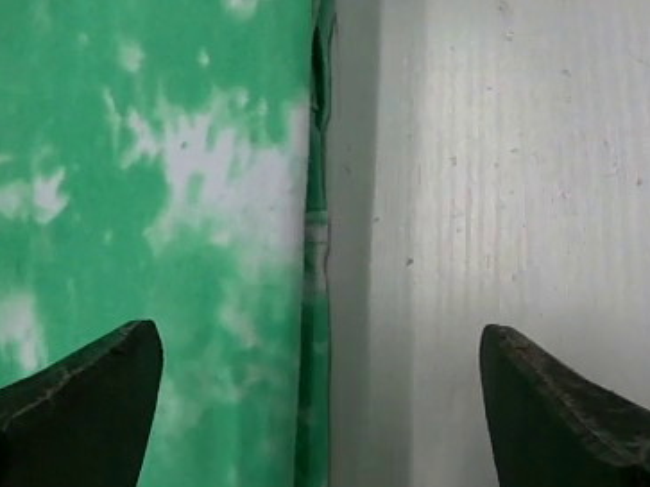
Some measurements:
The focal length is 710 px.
Is the trousers at 52,185 more in the foreground than the spot at pixel 278,221? Write 1 for yes and 0 for no.
Answer:
0
Depth of the spot at pixel 124,190 from the viewer?
Answer:
204 mm.
What is the distance between the spot at pixel 566,72 and the trousers at 52,185, measured point to point?
Answer:
153 mm.
Please tell me the depth of the spot at pixel 566,72 as seen from the camera.
Answer:
195 mm.
What's the depth to the spot at pixel 224,49?
Answer:
191 mm.
What depth would a depth sensor at the camera report for the spot at pixel 310,187?
Answer:
199 mm.
